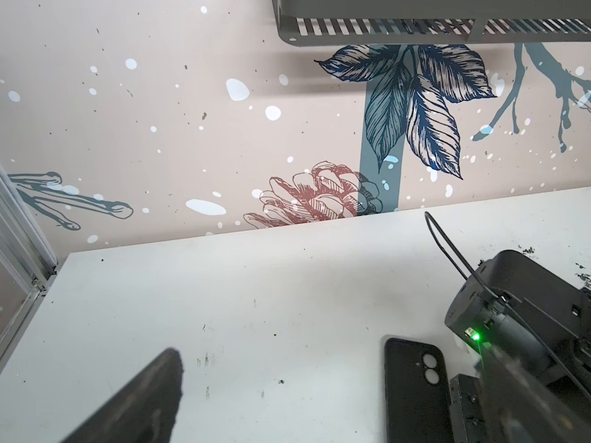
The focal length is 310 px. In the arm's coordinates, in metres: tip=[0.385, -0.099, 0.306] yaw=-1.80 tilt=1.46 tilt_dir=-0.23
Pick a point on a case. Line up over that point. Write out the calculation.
Case: pixel (415, 396)
Where the gripper would land: below the image
Gap right in the image ≈ 0.112 m
Gap up in the image ≈ 0.120 m
Image right, in the arm's axes = (cos(yaw), sin(yaw)) = (cos(-1.80), sin(-1.80)) = (-0.227, -0.974)
Image up, in the arm's axes = (-sin(yaw), cos(yaw)) = (0.974, -0.227)
Move = gap right * image right + gap up * image up = 0.112 * (-0.227, -0.974) + 0.120 * (0.974, -0.227) = (0.091, -0.136) m
New position = tip + move = (0.385, -0.099) + (0.091, -0.136) = (0.476, -0.235) m
Distance to move = sqrt(0.091^2 + (-0.136)^2) = 0.164 m
Already lined up (within 0.02 m)? 0.164 >= 0.02, so no
